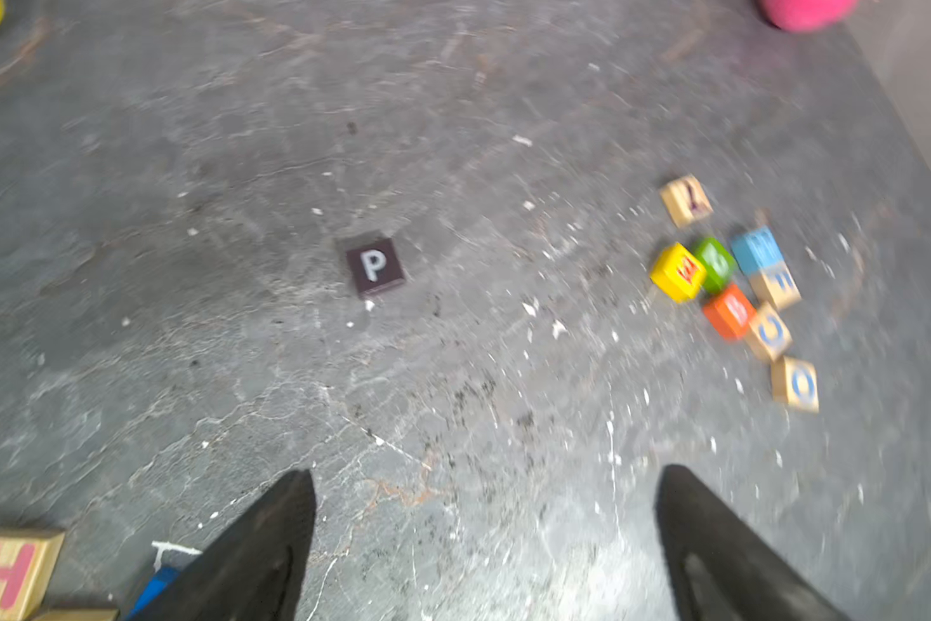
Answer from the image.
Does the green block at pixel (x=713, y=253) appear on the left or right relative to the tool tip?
right

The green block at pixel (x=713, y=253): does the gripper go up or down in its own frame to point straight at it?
down

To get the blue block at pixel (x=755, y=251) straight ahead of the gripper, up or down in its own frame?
down

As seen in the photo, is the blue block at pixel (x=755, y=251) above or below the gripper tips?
above

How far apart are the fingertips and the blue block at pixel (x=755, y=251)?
347 millimetres

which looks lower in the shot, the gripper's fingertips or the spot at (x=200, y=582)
the spot at (x=200, y=582)

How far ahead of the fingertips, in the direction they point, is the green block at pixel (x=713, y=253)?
247 millimetres

